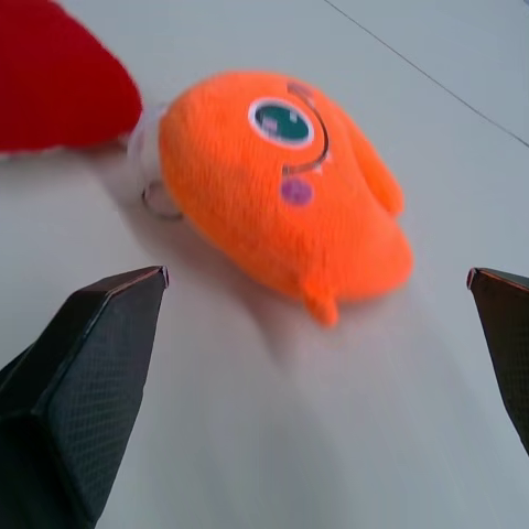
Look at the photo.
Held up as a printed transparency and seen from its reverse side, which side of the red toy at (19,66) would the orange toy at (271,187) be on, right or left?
left

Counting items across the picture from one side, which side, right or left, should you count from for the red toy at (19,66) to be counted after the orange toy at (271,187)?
right

